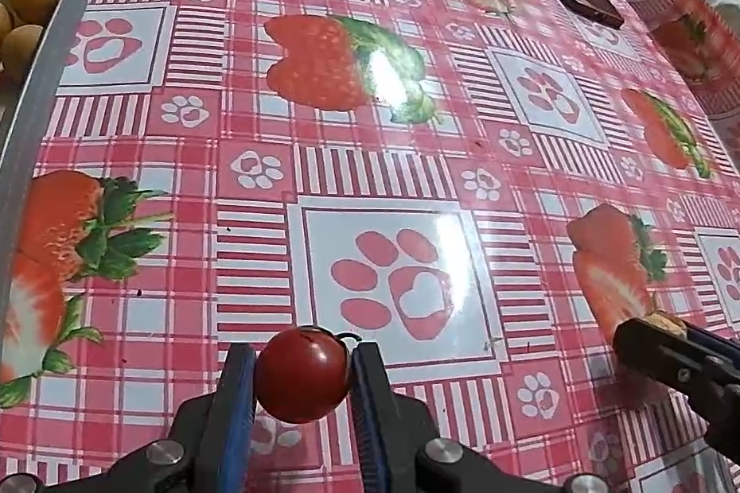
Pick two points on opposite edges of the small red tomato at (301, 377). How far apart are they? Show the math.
True span: about 2.4 cm
Edge pixels: (293, 424), (311, 326)
Apparent span = sqrt((311 - 293)^2 + (424 - 326)^2) = 100 px
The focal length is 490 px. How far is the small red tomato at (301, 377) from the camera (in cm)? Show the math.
Distance = focal length * true span / apparent span = 490 * 2.4 / 100 = 11.8 cm
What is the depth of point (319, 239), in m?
0.172
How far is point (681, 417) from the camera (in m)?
0.161
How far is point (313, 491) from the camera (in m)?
0.128
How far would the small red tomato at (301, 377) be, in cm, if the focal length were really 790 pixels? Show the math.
Distance = focal length * true span / apparent span = 790 * 2.4 / 100 = 19.0 cm
